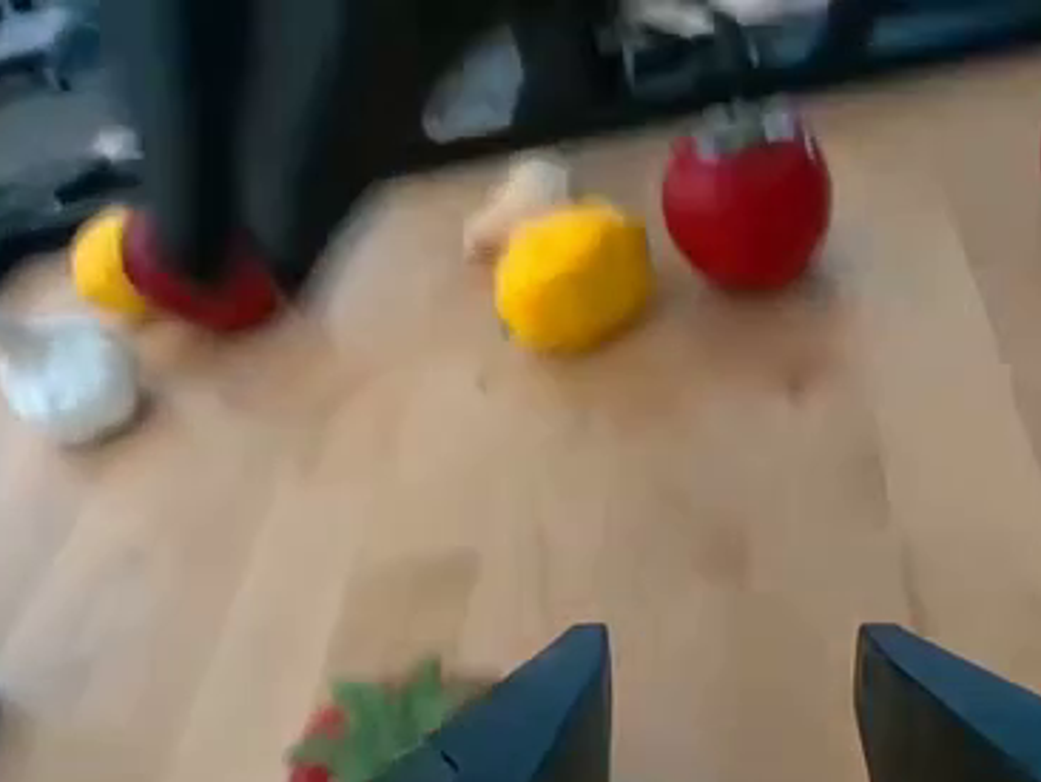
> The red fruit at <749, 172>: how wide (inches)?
2.5
